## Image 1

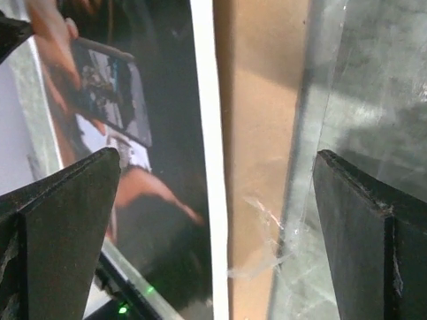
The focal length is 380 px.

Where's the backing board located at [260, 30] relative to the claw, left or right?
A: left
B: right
B: right
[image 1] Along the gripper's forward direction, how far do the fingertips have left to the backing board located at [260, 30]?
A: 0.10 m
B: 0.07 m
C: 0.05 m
C: 0.05 m
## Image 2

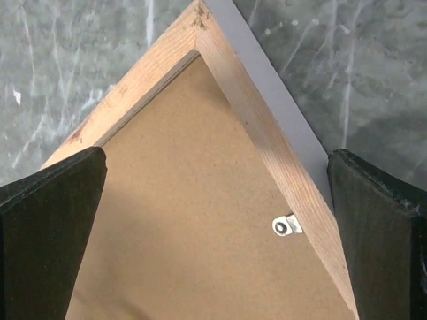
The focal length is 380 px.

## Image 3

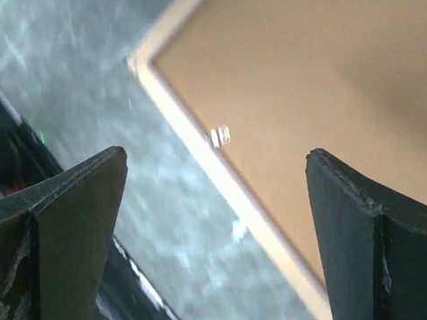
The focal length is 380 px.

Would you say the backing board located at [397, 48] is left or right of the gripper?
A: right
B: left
A: right
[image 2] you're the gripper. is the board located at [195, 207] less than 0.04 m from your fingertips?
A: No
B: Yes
A: No
